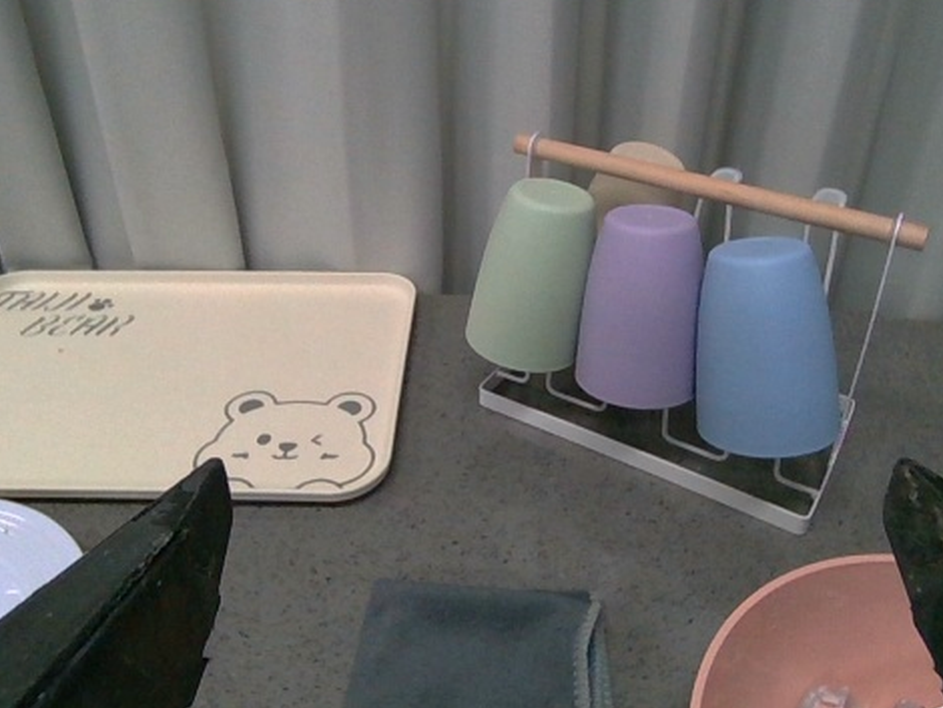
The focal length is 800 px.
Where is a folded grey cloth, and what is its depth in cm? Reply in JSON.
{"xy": [476, 684], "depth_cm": 37.2}
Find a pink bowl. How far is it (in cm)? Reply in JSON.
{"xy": [777, 662], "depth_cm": 31.4}
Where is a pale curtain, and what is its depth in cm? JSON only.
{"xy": [334, 11], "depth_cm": 58.0}
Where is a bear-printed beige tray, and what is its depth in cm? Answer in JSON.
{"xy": [95, 382], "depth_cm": 59.0}
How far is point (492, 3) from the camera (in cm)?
60.1
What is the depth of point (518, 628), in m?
0.392
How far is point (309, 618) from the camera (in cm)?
41.2
